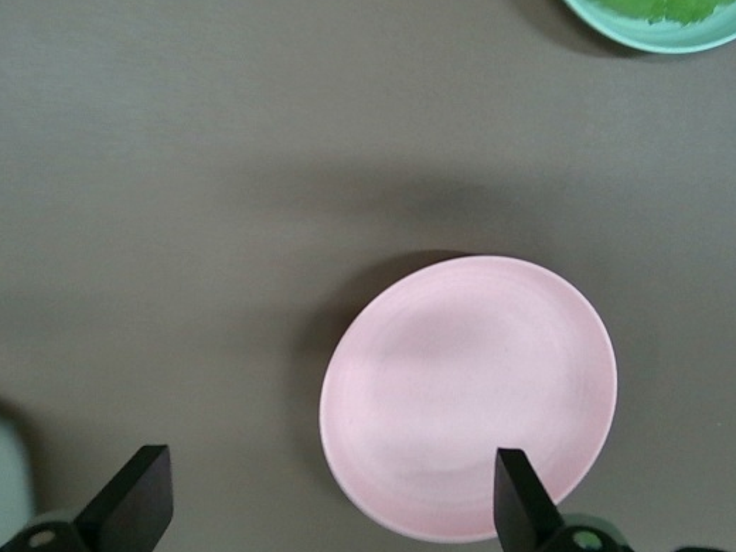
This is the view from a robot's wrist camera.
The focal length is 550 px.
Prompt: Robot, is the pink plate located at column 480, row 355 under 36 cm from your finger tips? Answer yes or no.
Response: Yes

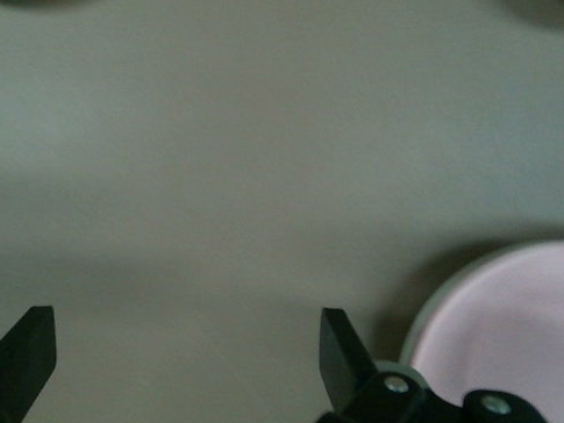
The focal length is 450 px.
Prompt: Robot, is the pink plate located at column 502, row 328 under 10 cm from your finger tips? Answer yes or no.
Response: No

